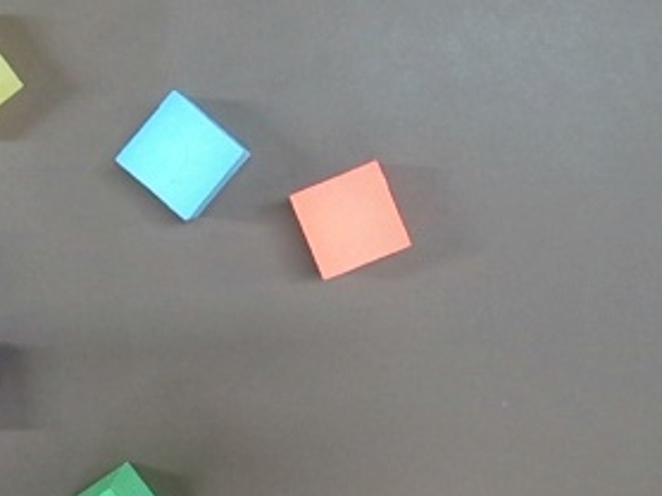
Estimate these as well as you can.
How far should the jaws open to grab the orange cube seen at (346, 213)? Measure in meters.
0.061

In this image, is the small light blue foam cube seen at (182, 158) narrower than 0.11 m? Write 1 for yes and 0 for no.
1

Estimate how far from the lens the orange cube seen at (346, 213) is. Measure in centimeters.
60.4

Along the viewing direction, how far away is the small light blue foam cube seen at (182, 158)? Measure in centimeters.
59.6

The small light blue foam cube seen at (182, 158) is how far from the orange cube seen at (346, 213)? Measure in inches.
4.4

